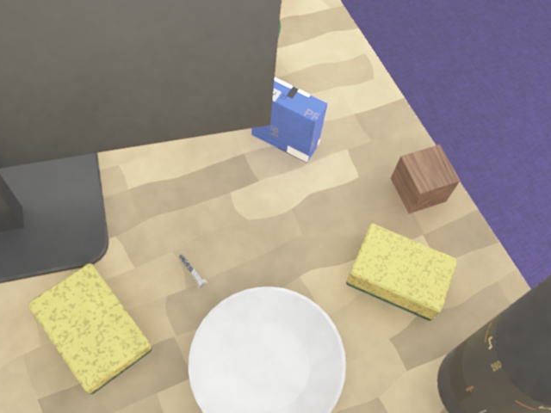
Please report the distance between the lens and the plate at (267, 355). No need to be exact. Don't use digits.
Sixty centimetres

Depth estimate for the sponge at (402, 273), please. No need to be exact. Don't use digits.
Sixty-two centimetres

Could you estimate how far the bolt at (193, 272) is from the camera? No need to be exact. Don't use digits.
Sixty-four centimetres

